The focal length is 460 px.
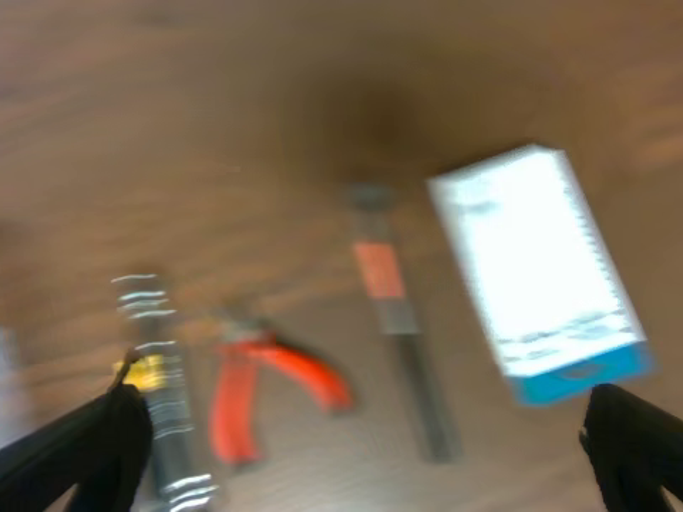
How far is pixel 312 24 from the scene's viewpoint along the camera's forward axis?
1.161ft

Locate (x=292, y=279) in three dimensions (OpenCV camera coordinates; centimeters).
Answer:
(-3.3, 1.6, 31.8)

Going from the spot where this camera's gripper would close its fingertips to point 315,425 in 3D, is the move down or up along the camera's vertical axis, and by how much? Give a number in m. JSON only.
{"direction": "down", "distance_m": 0.075}

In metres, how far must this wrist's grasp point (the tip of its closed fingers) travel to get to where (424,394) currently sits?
0.213

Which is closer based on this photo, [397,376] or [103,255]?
[397,376]

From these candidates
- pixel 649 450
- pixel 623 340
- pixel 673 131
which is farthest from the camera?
pixel 673 131

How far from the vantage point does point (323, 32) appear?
0.352 meters

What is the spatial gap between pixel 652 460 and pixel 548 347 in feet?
0.771

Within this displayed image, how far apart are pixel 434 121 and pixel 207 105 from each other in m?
0.170

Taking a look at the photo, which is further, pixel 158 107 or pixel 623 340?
pixel 158 107

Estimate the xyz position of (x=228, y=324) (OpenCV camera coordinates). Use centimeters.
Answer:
(-7.6, 4.7, 31.7)

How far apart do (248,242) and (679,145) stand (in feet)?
1.011

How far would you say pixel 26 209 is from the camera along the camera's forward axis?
13.71 inches

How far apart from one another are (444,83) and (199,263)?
0.219 meters

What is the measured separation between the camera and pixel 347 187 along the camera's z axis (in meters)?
0.327

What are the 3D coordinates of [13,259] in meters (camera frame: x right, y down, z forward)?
(-0.236, 0.002, 0.342)

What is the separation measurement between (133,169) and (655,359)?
0.381 m

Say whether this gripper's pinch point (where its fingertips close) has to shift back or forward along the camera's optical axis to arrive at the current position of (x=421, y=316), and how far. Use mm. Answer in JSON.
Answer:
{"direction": "forward", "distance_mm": 210}

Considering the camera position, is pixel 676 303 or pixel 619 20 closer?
pixel 676 303

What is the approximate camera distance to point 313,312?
1.026 ft

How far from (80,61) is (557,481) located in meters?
0.454

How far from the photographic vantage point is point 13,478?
6.3 centimetres

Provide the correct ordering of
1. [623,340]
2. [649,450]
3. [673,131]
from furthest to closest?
[673,131] > [623,340] > [649,450]

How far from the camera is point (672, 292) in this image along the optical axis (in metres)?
0.290

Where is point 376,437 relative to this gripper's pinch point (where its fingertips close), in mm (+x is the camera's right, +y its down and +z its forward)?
(18, 81, 198)

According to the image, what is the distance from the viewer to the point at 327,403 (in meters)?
0.301

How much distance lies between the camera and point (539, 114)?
322 mm
